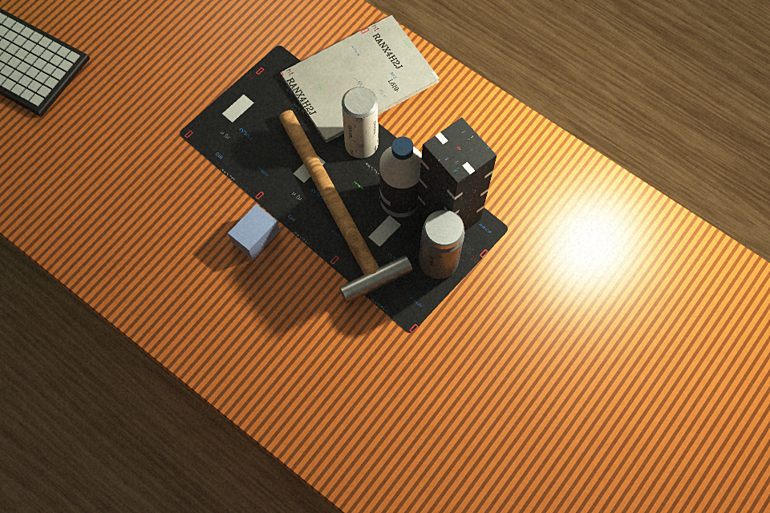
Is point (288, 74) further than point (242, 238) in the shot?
Yes

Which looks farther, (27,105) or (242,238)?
(27,105)

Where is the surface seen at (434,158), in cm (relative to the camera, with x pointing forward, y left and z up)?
(119.1, -6.6, 13.1)

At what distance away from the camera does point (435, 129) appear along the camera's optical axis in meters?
1.448

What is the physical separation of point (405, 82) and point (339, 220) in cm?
27.3

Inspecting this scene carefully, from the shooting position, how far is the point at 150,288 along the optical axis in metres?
1.346

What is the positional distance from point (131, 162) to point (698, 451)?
3.143 feet

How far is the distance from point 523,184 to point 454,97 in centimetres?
19.0

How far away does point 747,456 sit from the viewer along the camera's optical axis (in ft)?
4.125

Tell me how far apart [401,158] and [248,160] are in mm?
301

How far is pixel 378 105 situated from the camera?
144.9 centimetres

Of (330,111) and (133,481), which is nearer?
(330,111)

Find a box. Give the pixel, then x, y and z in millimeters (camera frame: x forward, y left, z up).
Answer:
[455,173], at (1179, -93, 109)

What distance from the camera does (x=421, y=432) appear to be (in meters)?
1.268

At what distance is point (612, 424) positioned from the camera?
127.3 centimetres

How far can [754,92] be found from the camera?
221.9 centimetres

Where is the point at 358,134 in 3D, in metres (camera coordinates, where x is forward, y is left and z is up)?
(1.349, 0.039, 0.184)

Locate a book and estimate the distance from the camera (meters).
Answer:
(355, 65), 1.476 meters

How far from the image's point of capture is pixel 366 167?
1.421 meters
